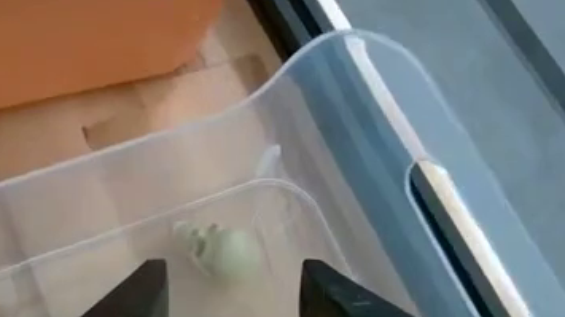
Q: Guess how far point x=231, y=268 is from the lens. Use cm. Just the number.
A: 18.1
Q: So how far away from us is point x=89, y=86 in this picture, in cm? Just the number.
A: 20.6
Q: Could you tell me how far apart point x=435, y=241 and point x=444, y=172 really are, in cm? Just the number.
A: 2.5
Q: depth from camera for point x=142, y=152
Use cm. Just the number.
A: 21.1
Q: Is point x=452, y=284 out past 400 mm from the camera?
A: no
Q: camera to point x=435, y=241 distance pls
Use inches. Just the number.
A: 6.6
